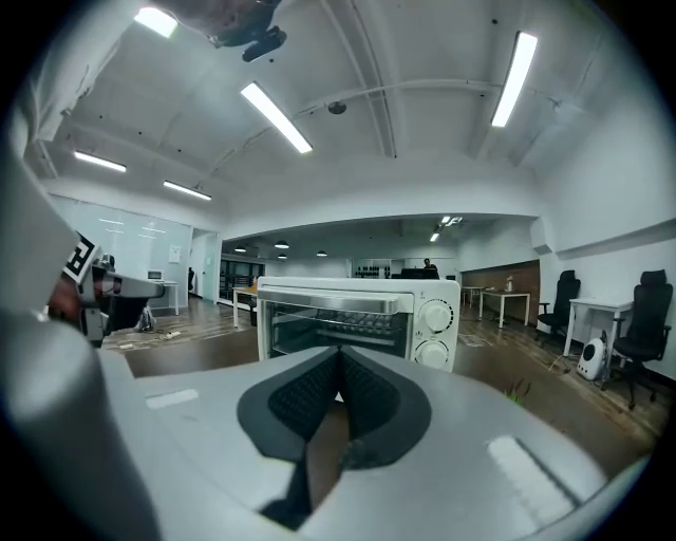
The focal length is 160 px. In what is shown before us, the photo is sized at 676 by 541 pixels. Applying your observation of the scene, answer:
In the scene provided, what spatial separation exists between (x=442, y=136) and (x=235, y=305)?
441.0 centimetres

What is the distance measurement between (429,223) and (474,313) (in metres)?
2.923

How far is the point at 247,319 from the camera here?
291.2 cm

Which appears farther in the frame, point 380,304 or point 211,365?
point 211,365

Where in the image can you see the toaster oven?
(359, 316)

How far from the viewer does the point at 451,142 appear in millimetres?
1859

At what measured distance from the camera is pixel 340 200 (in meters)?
2.815

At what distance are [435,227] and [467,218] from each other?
1.469 meters

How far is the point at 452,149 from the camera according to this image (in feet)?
6.593

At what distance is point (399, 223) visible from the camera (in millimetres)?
3831

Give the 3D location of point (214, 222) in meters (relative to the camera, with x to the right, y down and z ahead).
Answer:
(-3.746, -1.356, 3.936)

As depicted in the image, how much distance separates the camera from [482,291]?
343.1 centimetres

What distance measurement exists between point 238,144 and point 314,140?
1.461 metres

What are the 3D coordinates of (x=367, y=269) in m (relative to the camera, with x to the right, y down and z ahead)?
(0.704, 0.058, 4.135)

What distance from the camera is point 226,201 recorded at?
13.505ft

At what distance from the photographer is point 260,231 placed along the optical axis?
11.702ft

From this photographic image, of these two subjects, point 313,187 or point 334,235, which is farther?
point 334,235
